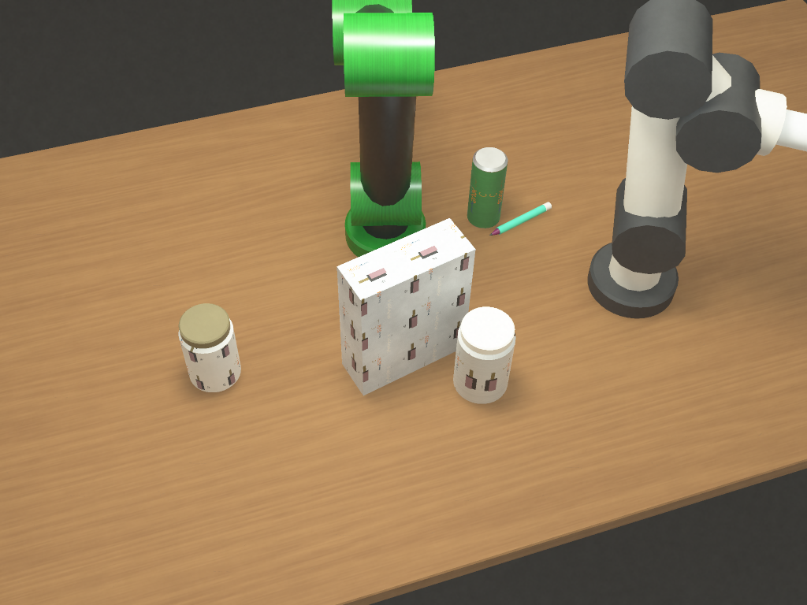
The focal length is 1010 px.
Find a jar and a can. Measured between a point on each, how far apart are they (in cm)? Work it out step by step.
Jar: at (210, 347), depth ~ 132.7 cm
Can: at (486, 187), depth ~ 153.2 cm
Gap across the image ~ 44.7 cm
Depth gap = 153.2 - 132.7 = 20.5 cm
Total distance = sqrt(gap across the image**2 + depth gap**2) = sqrt(44.7**2 + 20.5**2) = 49.2 cm
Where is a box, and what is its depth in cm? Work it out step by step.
Position in the image: (403, 304)
Opposite edges: (340, 335), (471, 278)
Apparent size = sqrt((471 - 340)**2 + (335 - 278)**2) = 143 px
Physical size ~ 19.2 cm
Depth = focal length * physical size / apparent size = 1010 * 19.2 / 143 = 135.6 cm
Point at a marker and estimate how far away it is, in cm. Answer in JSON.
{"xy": [522, 219], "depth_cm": 160.9}
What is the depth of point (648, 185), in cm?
132.6
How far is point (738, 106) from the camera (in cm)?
118.9
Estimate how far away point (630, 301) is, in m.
1.48
